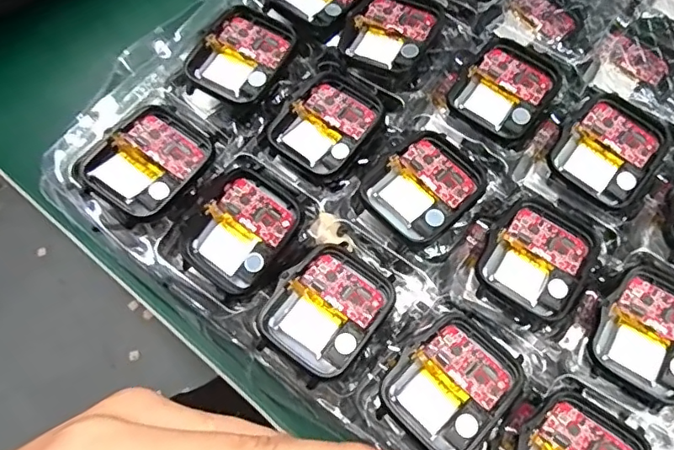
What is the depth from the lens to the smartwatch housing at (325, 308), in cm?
18.8
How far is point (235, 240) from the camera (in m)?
0.20
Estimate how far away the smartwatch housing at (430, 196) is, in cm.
20.5
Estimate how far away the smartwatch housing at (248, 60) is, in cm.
22.3
